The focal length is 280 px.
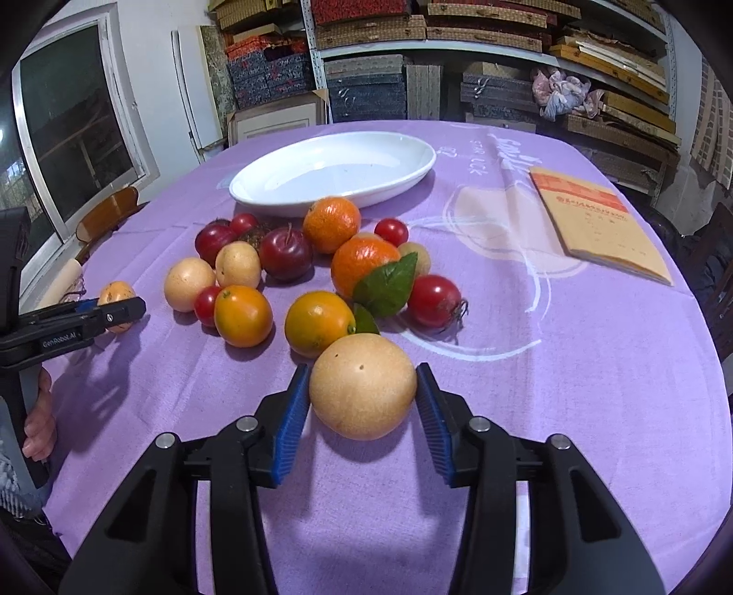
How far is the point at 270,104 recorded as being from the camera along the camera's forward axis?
47.74 inches

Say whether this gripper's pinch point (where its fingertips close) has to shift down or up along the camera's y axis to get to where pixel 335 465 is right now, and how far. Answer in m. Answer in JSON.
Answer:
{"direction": "down", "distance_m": 0.043}

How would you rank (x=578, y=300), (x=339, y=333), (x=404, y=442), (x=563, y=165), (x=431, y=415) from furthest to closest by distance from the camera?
(x=563, y=165), (x=578, y=300), (x=339, y=333), (x=404, y=442), (x=431, y=415)

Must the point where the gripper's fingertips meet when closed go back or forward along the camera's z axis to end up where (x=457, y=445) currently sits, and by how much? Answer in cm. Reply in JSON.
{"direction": "back", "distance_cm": 6.0}

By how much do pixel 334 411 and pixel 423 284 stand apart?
0.088 m

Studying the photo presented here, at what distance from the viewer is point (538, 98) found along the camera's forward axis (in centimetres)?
81.3

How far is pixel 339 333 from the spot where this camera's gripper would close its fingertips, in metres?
0.028

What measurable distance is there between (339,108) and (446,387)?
1.512 metres

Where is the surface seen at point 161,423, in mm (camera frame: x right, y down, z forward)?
(-131, 80, 136)

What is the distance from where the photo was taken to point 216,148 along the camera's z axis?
1.358 m

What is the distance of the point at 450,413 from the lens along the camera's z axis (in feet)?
0.269

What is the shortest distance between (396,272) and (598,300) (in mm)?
167

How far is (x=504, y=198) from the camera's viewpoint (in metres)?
0.273

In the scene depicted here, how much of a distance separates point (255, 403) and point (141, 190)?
1.483m

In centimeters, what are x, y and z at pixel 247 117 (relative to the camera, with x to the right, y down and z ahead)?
(-65.6, -104.4, 125.2)

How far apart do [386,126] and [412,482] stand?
0.680 metres

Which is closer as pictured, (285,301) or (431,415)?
(431,415)

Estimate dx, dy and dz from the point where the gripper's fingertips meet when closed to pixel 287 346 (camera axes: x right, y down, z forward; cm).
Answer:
(-4.9, -0.8, 4.2)

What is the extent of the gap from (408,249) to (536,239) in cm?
13.2

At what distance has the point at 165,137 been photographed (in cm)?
101.5

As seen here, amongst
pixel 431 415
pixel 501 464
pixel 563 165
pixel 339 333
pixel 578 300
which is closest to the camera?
pixel 501 464

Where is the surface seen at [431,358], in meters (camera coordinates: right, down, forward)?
(0.039, 0.033, 0.155)

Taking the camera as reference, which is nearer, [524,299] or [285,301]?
[524,299]

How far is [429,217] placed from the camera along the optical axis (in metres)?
0.257

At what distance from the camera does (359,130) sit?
0.570m

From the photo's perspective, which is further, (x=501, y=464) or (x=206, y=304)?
(x=206, y=304)

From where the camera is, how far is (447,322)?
6.09 inches
